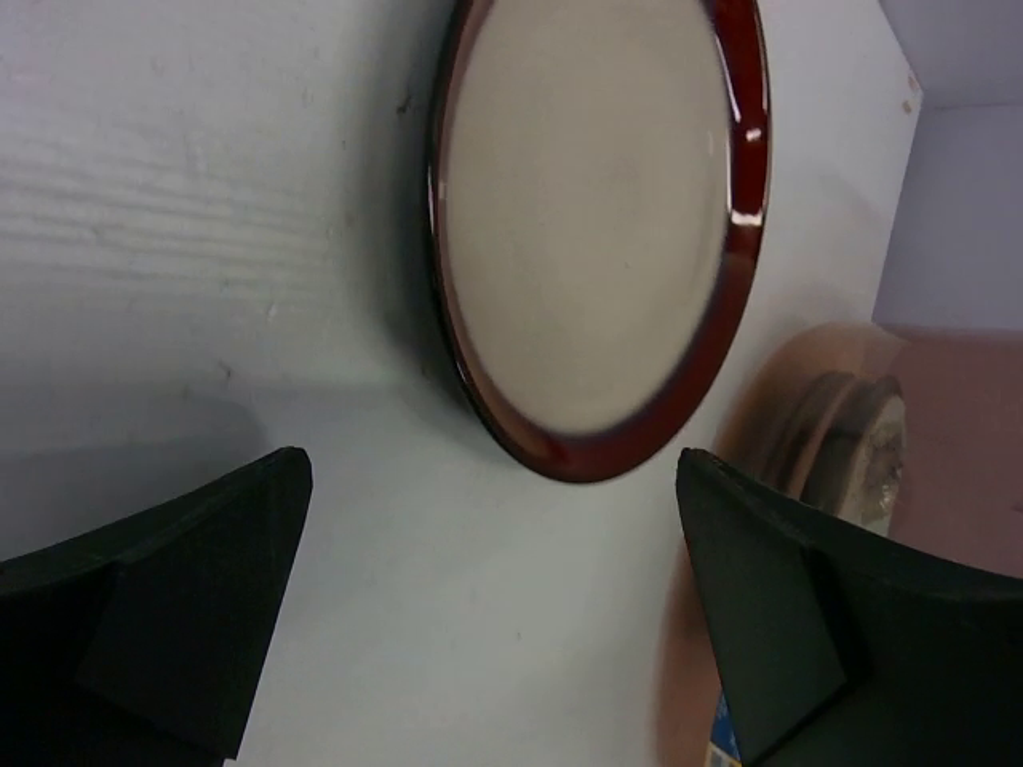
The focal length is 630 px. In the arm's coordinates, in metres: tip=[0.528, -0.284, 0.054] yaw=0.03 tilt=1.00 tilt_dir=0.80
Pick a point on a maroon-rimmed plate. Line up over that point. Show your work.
Maroon-rimmed plate: pixel (563, 454)
Going straight down, the gripper lands at: (415, 435)
Gap right in the image ≈ 0.052 m
Gap up in the image ≈ -0.019 m
Image right, in the arm's axes = (cos(yaw), sin(yaw)) = (cos(0.03), sin(0.03)) = (1.000, 0.030)
Image up, in the arm's axes = (-sin(yaw), cos(yaw)) = (-0.030, 1.000)
Move = gap right × image right + gap up × image up = 0.052 × (1.000, 0.030) + (-0.019) × (-0.030, 1.000) = (0.053, -0.017) m
Goal = tip + move = (0.528, -0.284) + (0.053, -0.017) = (0.581, -0.301) m
Length of the move = √(0.053² + (-0.017)²) = 0.056 m
Lined up already (within 0.02 m)? 0.056 ≥ 0.02, so no
